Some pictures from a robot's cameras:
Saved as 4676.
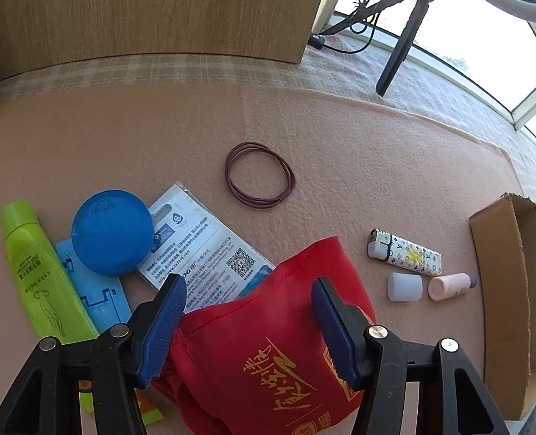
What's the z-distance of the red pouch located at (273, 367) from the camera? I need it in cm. The estimated depth of the red pouch located at (273, 367) from the camera is 9.6 centimeters.
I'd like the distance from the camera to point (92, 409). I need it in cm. The camera sees point (92, 409) at a depth of 9.2 centimeters.
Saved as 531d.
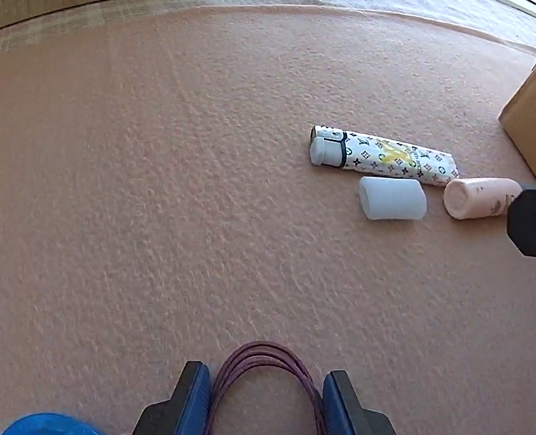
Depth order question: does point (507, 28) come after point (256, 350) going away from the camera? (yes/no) Yes
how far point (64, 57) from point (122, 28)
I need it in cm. distance from point (64, 57) to point (122, 28) is roughly 4.8 centimeters
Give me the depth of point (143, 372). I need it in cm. Along the camera's viewing axis, point (143, 372) is 11.8 centimeters out.
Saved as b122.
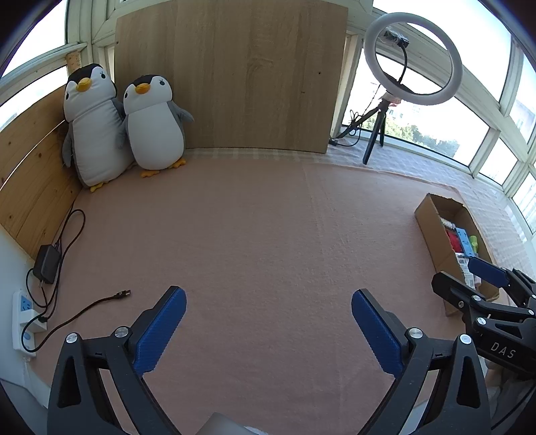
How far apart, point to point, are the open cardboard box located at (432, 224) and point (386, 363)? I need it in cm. The 3D distance between the open cardboard box located at (432, 224) and point (386, 363) comes to 39.6 centimeters.
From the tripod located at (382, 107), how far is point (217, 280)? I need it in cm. The segment joining the tripod located at (382, 107) and point (217, 280) has a length of 58.6 centimeters.
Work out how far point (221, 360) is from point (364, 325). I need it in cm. The distance separating point (221, 360) and point (364, 325) is roughly 19.4 centimeters.
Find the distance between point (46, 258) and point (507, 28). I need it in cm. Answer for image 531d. A straight line from point (46, 258) to point (507, 28) would be 62.3 centimeters long.
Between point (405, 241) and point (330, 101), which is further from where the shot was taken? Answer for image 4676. Seen from the camera, of point (330, 101) and point (405, 241) the further one is point (330, 101).
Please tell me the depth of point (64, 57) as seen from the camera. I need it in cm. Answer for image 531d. The estimated depth of point (64, 57) from the camera is 20.9 centimeters.
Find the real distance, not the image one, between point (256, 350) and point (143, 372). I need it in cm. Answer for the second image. A string stretched from point (256, 350) to point (143, 372) would measure 4.1 centimeters.
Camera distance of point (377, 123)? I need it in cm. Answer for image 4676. The range from the camera to point (377, 123) is 25.9 centimeters.
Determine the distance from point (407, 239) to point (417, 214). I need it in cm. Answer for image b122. The Euclidean distance from point (407, 239) to point (417, 214) measures 8.7 centimeters.
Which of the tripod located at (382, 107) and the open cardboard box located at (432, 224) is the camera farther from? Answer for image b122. Depth comparison of the tripod located at (382, 107) and the open cardboard box located at (432, 224): the farther is the tripod.
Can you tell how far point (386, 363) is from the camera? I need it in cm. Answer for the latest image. The camera's distance to point (386, 363) comes out to 6.3 centimeters.
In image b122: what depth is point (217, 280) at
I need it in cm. Point (217, 280) appears at a camera distance of 27.3 centimeters.
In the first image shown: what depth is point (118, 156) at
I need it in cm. Along the camera's viewing axis, point (118, 156) is 16.4 centimeters out.
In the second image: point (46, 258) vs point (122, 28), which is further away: Of the two, point (46, 258) and point (122, 28), the farther is point (122, 28).
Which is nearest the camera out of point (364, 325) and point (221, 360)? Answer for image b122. When point (364, 325) and point (221, 360) are compared by distance to the camera, the closer is point (364, 325).
